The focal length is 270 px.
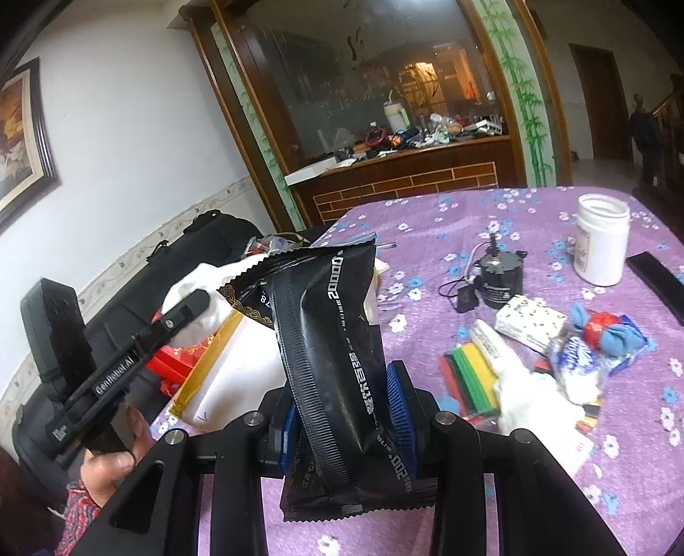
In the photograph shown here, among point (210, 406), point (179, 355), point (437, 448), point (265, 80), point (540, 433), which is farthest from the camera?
point (265, 80)

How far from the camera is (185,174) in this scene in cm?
138.9

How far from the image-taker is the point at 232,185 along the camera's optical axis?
170.4cm

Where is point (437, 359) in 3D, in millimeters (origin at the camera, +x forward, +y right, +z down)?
(274, 104, 88)

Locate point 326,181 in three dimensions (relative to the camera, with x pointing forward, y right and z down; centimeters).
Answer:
(140.6, -8.6, -52.6)

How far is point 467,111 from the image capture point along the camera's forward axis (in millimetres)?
1022

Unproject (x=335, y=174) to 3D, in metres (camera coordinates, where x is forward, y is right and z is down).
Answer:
(1.352, -0.033, -0.546)

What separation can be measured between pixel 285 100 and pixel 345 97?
0.39m

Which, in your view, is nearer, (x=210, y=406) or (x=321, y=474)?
(x=321, y=474)

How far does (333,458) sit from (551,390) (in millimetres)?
164

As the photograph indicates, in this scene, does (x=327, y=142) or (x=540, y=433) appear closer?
(x=540, y=433)

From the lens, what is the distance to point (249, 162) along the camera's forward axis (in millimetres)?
1547

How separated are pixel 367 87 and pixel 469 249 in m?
1.21

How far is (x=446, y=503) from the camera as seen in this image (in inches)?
1.75

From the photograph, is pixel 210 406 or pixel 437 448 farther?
pixel 210 406

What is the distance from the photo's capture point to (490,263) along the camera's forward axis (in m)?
0.30

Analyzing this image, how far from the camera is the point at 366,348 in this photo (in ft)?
0.34

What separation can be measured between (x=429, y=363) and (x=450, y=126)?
3.902 feet

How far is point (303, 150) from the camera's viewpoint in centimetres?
154.5

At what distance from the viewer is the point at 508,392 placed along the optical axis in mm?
158

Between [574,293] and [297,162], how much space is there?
5.159 ft

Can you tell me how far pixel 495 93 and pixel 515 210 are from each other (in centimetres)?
86.5

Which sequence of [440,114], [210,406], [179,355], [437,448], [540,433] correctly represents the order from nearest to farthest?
[437,448], [540,433], [210,406], [179,355], [440,114]
